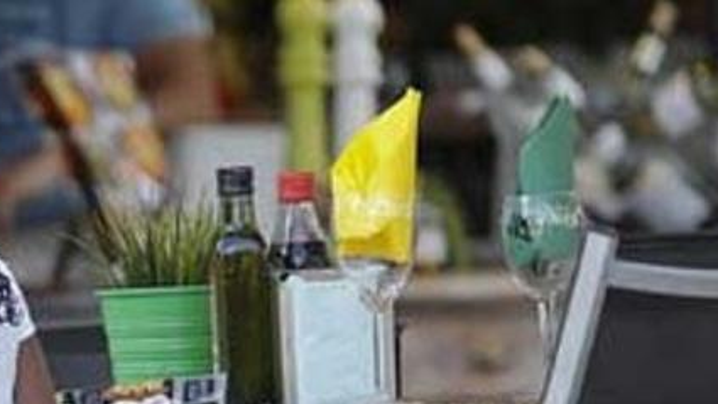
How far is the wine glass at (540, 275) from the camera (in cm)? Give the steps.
Edge pixels: (543, 192), (543, 361)
Real size ≈ 15.9 cm
Size in the image = 361 − 192 = 169 px
Focal length ≈ 9160 px
Distance from the camera = focal length × real size / size in the image = 9160 × 15.9 / 169 = 861.8 cm
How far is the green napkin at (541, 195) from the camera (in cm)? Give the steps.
Edge pixels: (543, 106), (543, 271)
Real size ≈ 15.6 cm
Size in the image = 271 − 106 = 165 px
Distance from the camera = focal length × real size / size in the image = 9160 × 15.6 / 165 = 866.0 cm
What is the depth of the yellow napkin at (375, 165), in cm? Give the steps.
Edge pixels: (410, 88), (402, 265)
Real size ≈ 16.4 cm
Size in the image = √((410 − 402)² + (265 − 88)²) = 177 px
Distance from the camera = focal length × real size / size in the image = 9160 × 16.4 / 177 = 848.7 cm
